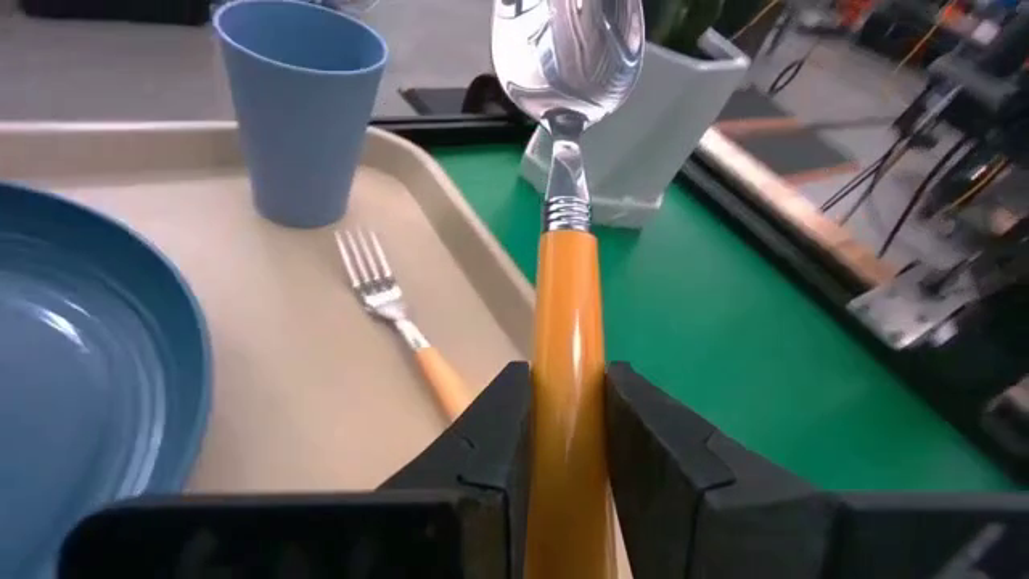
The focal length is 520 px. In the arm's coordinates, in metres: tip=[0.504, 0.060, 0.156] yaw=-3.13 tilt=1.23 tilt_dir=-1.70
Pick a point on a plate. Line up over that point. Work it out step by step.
Plate: at (105, 346)
Where the gripper would land: (567, 385)
Gap right in the picture ≈ -0.149 m
Gap up in the picture ≈ 0.083 m
Picture right, in the arm's axes = (cos(yaw), sin(yaw)) = (cos(-3.13), sin(-3.13)) = (-1.000, -0.012)
Picture up, in the arm's axes = (-sin(yaw), cos(yaw)) = (0.012, -1.000)
Move = gap right · picture right + gap up · picture up = -0.149 · (-1.000, -0.012) + 0.083 · (0.012, -1.000) = (0.150, -0.081) m
Target = tip + move = (0.504, 0.060) + (0.150, -0.081) = (0.654, -0.021) m
Distance to move = √(0.150² + (-0.081)²) = 0.170 m
Lined up already (within 0.02 m)? 0.170 ≥ 0.02, so no
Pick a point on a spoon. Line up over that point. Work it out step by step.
Spoon: at (566, 41)
Where the gripper would land: (567, 385)
Gap right in the picture ≈ -0.015 m
Gap up in the picture ≈ 0.079 m
Picture right, in the arm's axes = (cos(yaw), sin(yaw)) = (cos(-3.13), sin(-3.13)) = (-1.000, -0.012)
Picture up, in the arm's axes = (-sin(yaw), cos(yaw)) = (0.012, -1.000)
Move = gap right · picture right + gap up · picture up = -0.015 · (-1.000, -0.012) + 0.079 · (0.012, -1.000) = (0.016, -0.079) m
Target = tip + move = (0.504, 0.060) + (0.016, -0.079) = (0.520, -0.019) m
Distance to move = √(0.016² + (-0.079)²) = 0.081 m
Lined up already (within 0.02 m)? 0.081 ≥ 0.02, so no
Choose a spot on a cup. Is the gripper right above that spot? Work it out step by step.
Cup: at (301, 53)
Where the gripper would land: (567, 385)
Gap right in the picture ≈ -0.127 m
Gap up in the picture ≈ 0.249 m
Picture right, in the arm's axes = (cos(yaw), sin(yaw)) = (cos(-3.13), sin(-3.13)) = (-1.000, -0.012)
Picture up, in the arm's axes = (-sin(yaw), cos(yaw)) = (0.012, -1.000)
Move = gap right · picture right + gap up · picture up = -0.127 · (-1.000, -0.012) + 0.249 · (0.012, -1.000) = (0.130, -0.247) m
Target = tip + move = (0.504, 0.060) + (0.130, -0.247) = (0.634, -0.187) m
Distance to move = √(0.130² + (-0.247)²) = 0.279 m
Lined up (within 0.02 m)? 0.279 ≥ 0.02, so no
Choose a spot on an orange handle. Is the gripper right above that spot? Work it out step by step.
Orange handle: at (569, 536)
Where the gripper would land: (567, 385)
Gap right in the picture ≈ -0.001 m
Gap up in the picture ≈ -0.032 m
Picture right, in the arm's axes = (cos(yaw), sin(yaw)) = (cos(-3.13), sin(-3.13)) = (-1.000, -0.012)
Picture up, in the arm's axes = (-sin(yaw), cos(yaw)) = (0.012, -1.000)
Move = gap right · picture right + gap up · picture up = -0.001 · (-1.000, -0.012) + (-0.032) · (0.012, -1.000) = (0.001, 0.032) m
Target = tip + move = (0.504, 0.060) + (0.001, 0.032) = (0.505, 0.092) m
Distance to move = √(0.001² + 0.032²) = 0.032 m
Lined up (within 0.02 m)? 0.032 ≥ 0.02, so no
